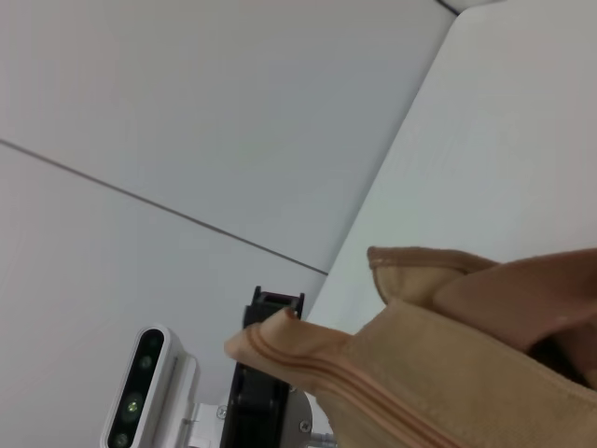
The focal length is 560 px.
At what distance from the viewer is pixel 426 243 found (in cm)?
62.5

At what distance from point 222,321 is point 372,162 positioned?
301 millimetres

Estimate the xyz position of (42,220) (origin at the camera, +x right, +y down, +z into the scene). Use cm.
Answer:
(-30.8, -0.5, 67.0)

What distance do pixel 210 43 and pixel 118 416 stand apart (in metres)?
0.469

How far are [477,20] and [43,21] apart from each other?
0.509 m

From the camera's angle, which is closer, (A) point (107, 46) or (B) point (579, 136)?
(B) point (579, 136)

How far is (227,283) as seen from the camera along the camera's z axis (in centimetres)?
76.2

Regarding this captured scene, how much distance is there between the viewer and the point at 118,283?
0.717 meters

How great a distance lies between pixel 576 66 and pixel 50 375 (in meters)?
0.692

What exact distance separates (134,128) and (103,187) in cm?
8.0

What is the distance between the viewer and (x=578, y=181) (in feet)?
1.556

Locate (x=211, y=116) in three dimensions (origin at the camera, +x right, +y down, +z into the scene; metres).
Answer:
(-0.115, -0.135, 0.699)

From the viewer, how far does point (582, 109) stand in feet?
1.647

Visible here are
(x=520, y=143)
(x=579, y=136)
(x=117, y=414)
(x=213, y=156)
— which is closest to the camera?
(x=117, y=414)

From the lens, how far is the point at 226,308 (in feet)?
2.534

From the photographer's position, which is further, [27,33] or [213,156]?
[213,156]

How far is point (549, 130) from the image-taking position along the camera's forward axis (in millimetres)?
527

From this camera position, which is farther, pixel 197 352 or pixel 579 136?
pixel 197 352

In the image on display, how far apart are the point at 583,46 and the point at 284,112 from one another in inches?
13.64

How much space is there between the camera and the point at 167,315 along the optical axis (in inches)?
29.45

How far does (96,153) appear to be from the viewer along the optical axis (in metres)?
0.670

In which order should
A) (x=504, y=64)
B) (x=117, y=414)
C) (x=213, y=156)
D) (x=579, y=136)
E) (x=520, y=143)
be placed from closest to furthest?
(x=117, y=414) < (x=579, y=136) < (x=520, y=143) < (x=504, y=64) < (x=213, y=156)

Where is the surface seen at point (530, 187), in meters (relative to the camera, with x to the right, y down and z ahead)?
(0.206, -0.035, 0.520)
